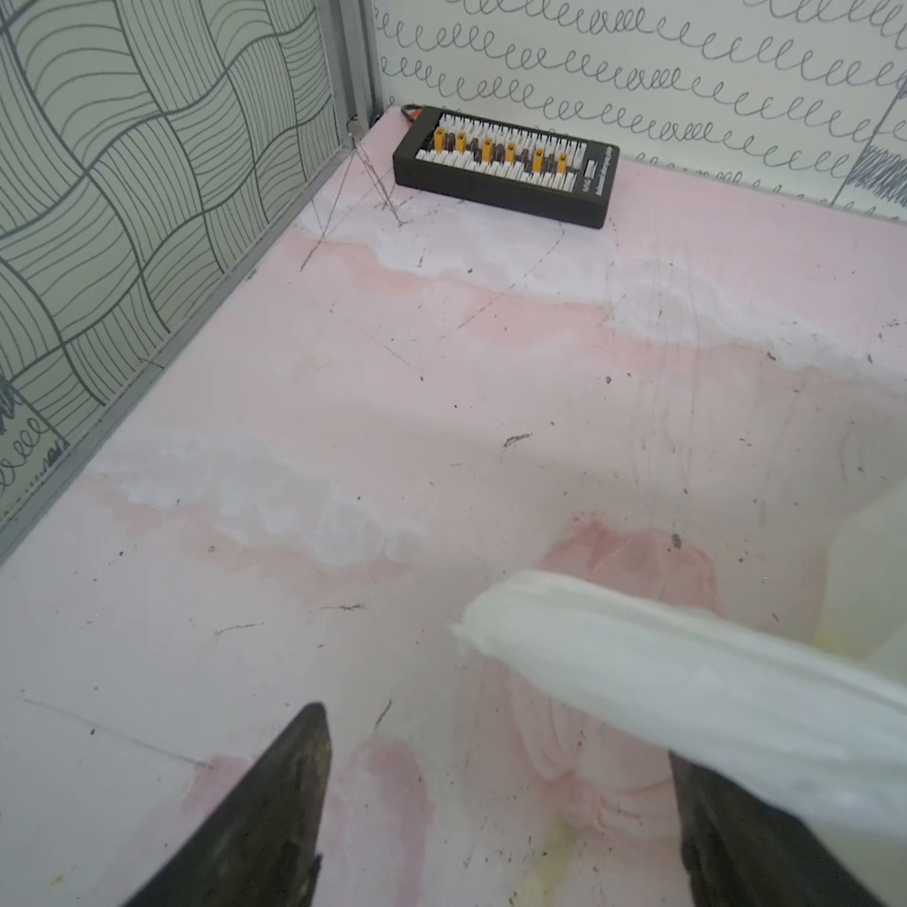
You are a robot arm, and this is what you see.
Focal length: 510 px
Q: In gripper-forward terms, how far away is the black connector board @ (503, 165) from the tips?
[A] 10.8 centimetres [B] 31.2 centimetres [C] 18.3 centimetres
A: B
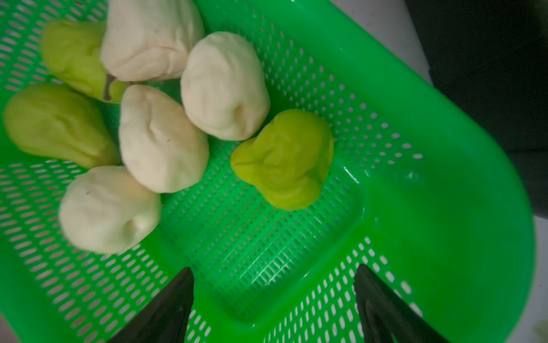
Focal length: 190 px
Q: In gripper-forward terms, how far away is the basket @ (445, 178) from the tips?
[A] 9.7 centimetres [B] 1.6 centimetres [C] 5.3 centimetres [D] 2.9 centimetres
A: B
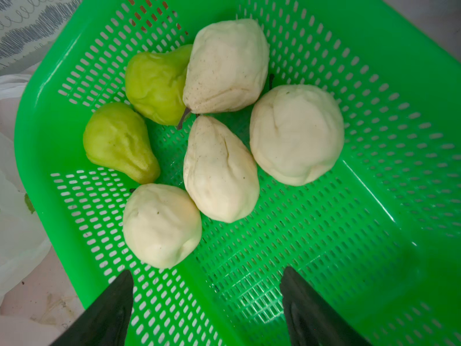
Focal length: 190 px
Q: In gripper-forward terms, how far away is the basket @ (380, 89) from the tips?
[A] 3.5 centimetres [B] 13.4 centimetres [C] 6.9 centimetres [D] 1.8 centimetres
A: C
